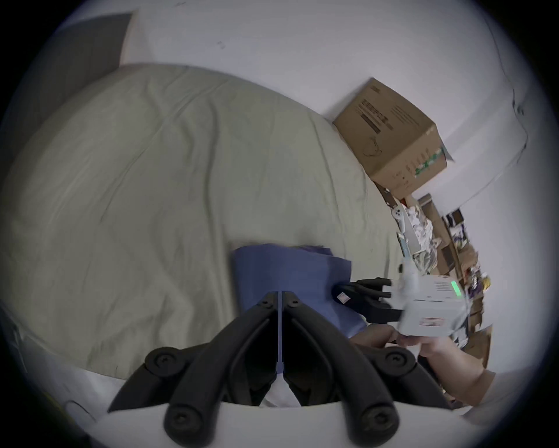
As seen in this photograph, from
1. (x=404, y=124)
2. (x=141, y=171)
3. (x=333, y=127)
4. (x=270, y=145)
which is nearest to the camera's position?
(x=141, y=171)

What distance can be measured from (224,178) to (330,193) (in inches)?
11.85

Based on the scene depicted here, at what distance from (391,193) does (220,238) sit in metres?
1.143

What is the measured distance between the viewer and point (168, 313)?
149 mm

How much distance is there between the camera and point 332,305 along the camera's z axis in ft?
0.878

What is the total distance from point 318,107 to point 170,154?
110.8cm

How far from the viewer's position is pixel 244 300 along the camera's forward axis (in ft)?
0.655

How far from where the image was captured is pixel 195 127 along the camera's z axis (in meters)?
0.318

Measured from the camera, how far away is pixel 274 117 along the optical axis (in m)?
0.550

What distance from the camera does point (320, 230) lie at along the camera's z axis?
357 mm

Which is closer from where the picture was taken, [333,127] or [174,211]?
[174,211]

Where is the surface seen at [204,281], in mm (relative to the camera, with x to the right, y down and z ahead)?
(-98, 73, 193)

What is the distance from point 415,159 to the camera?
68.0 centimetres

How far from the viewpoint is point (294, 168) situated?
0.425 m

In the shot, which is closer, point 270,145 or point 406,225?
point 270,145

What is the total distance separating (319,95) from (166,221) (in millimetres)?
1184

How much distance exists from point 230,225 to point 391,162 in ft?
2.863

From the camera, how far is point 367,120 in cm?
82.0

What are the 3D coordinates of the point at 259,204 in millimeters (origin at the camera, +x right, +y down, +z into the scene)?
(-38, -38, 303)

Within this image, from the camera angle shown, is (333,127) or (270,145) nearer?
(270,145)

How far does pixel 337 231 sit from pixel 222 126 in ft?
1.318

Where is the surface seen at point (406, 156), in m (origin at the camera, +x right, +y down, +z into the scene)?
(0.668, -0.359, 0.664)

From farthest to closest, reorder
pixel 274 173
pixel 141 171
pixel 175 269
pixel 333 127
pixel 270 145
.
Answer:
pixel 333 127
pixel 270 145
pixel 274 173
pixel 141 171
pixel 175 269
